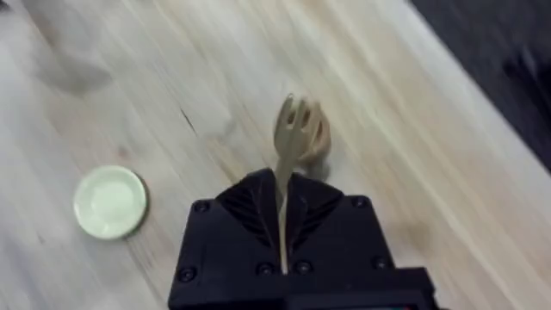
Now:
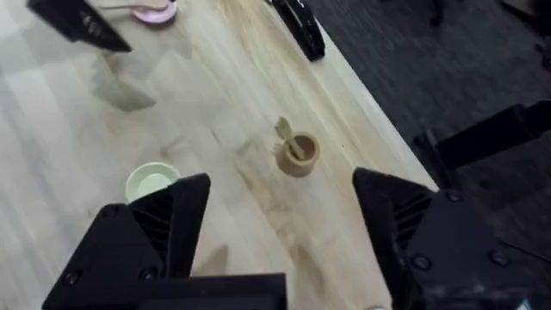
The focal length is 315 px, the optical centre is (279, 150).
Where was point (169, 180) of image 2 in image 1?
[129, 188]
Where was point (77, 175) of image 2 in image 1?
[20, 187]
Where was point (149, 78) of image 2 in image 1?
[95, 45]
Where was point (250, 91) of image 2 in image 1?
[233, 45]
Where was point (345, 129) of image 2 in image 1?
[380, 84]
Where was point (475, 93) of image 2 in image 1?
out of view
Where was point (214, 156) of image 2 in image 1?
[187, 146]
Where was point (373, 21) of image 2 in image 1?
out of view
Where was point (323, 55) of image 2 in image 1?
out of view
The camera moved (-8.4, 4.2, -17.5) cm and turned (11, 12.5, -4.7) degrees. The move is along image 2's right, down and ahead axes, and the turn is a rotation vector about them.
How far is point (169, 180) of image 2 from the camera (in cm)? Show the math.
In image 1: (129, 188)
Lens distortion: small
Without the rotation = (129, 188) rotated by (-11, -12.5, 4.7) degrees = (18, 244)
Disparity in x = 18 - 169 = -151 px
Pixels from centre = 18 - 279 = -261 px
Depth = (focal length × move right - pixels from centre × move ahead) / disparity = (315 × (-8.4) - (-261) × (-17.5)) / (-151) = (-2646 - 4567.5) / (-151) = -7213.5 / (-151) = 47.8 cm
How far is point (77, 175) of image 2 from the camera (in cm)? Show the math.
In image 1: (20, 187)
Lens distortion: small
Without the rotation = (20, 187) rotated by (-11, -12.5, 4.7) degrees = (-145, 237)
Disparity in x = -145 - 77 = -222 px
Pixels from centre = -145 - 279 = -424 px
Depth = (focal length × move right - pixels from centre × move ahead) / disparity = (315 × (-8.4) - (-424) × (-17.5)) / (-222) = (-2646 - 7420) / (-222) = -10066 / (-222) = 45.3 cm
